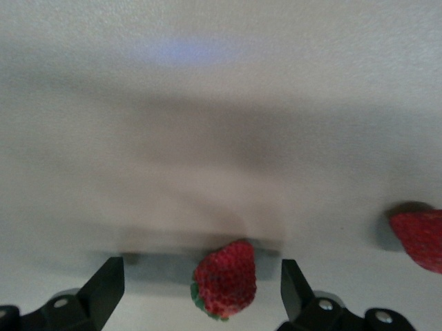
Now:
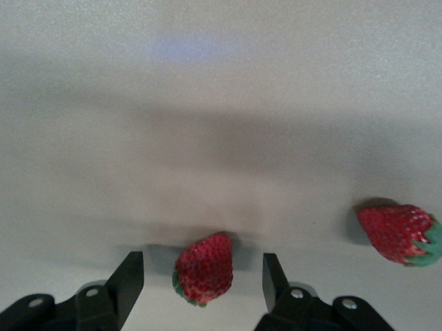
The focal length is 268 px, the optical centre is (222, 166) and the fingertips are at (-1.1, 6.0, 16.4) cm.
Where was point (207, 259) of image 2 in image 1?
[230, 270]
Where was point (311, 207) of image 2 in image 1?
[339, 212]
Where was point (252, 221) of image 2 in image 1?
[275, 228]
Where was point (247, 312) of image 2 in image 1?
[267, 320]
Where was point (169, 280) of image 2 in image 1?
[184, 291]
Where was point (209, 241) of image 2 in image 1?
[231, 249]
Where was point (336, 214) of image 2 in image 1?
[366, 219]
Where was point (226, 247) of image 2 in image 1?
[249, 257]
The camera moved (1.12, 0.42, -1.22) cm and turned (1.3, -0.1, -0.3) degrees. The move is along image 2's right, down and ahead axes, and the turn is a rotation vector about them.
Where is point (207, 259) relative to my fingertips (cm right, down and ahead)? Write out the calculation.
Match in image 1: (230, 270)
Lens distortion: small
Without the rotation = (230, 270) rotated by (-1.3, 0.1, 0.3) degrees = (230, 277)
Shift in x = 230 - 207 = 23 px
Pixels from centre = 230 - 222 = 8 px
Depth = (focal length * move right - pixels from centre * move ahead) / shift = (268 * 1.12 - 8 * (-1.22)) / 23 = (300.16 - (-9.76)) / 23 = 309.92 / 23 = 13.5 cm
Right of the camera = (x - centre x) * depth / focal length = (207 - 222) * 13.5 / 268 = -0.8 cm
Down from the camera = (y - centre y) * depth / focal length = (259 - 166) * 13.5 / 268 = 4.7 cm
Offset = (right, down, depth) - fingertips = (-0.8, 4.7, 13.5) - (-1.1, 6.0, 16.4) = (0.3, -1.3, -2.9) cm
Is that point where the fingertips would close? maybe
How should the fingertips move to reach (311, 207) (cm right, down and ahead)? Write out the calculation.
Match in image 1: (339, 212)
Lens distortion: small
Without the rotation = (339, 212) rotated by (-1.3, 0.1, 0.3) degrees = (340, 219)
Shift in x = 340 - 311 = 29 px
Pixels from centre = 340 - 222 = 118 px
Depth = (focal length * move right - pixels from centre * move ahead) / shift = (268 * 1.12 - 118 * (-1.22)) / 29 = (300.16 - (-143.96)) / 29 = 444.12 / 29 = 15.3 cm
Right of the camera = (x - centre x) * depth / focal length = (311 - 222) * 15.3 / 268 = 5.1 cm
Down from the camera = (y - centre y) * depth / focal length = (207 - 166) * 15.3 / 268 = 2.3 cm
Offset = (right, down, depth) - fingertips = (5.1, 2.3, 15.3) - (-1.1, 6.0, 16.4) = (6.2, -3.7, -1.1) cm
Is that point where the fingertips would close? no
